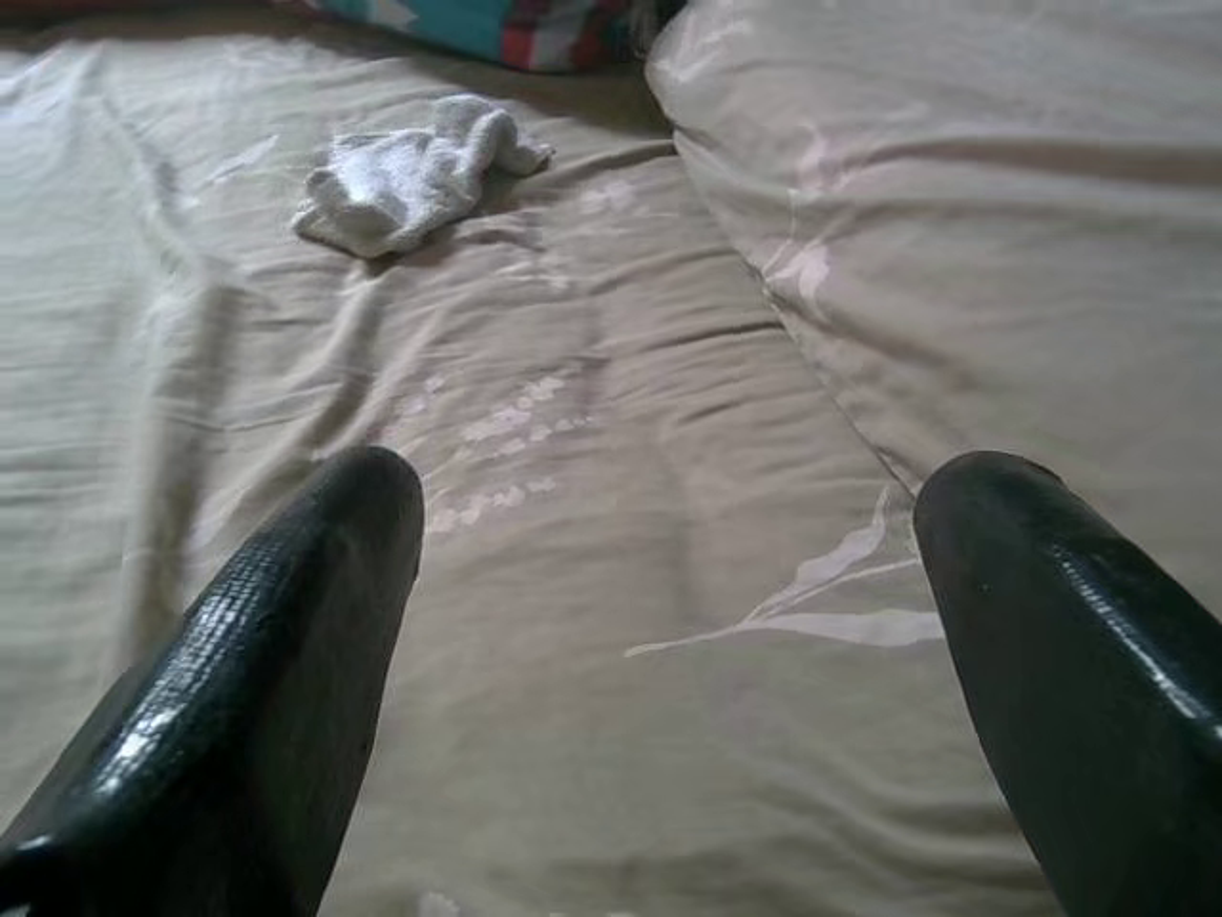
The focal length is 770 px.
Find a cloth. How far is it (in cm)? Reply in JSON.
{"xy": [400, 172], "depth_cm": 58.3}
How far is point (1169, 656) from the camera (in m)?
0.061
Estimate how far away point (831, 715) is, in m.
0.300
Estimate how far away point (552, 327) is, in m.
0.487
